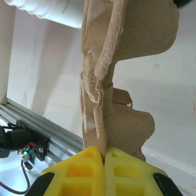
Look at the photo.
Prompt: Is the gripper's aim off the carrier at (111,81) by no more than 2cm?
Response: nope

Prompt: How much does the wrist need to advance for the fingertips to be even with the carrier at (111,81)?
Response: Around 1.5cm forward.

